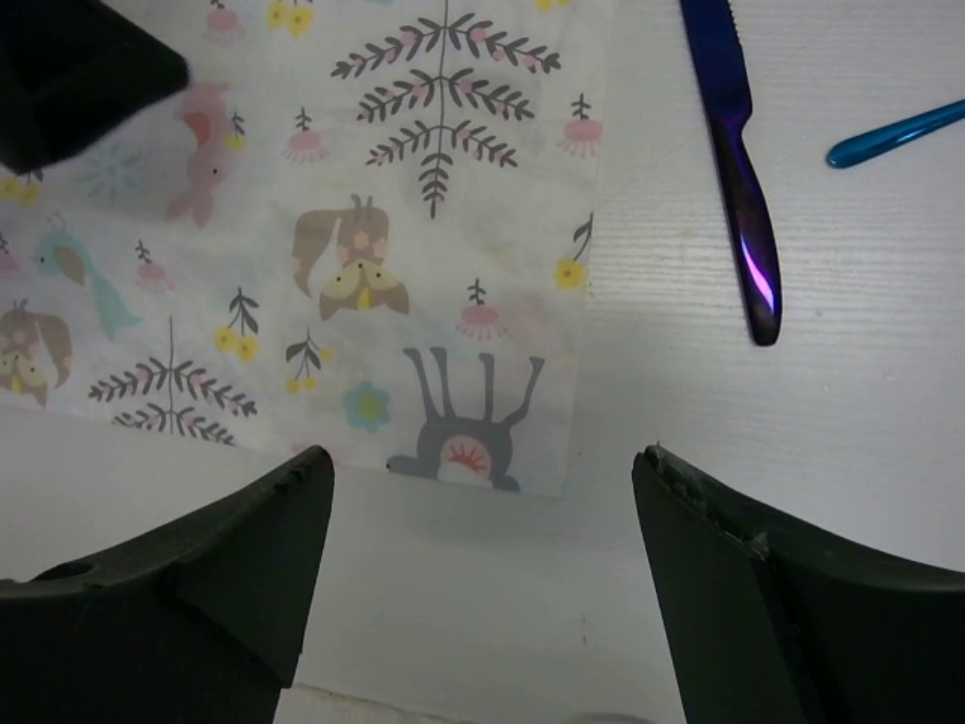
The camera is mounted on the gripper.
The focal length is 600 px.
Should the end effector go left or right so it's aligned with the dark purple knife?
right
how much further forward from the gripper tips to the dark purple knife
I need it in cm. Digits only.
18.7
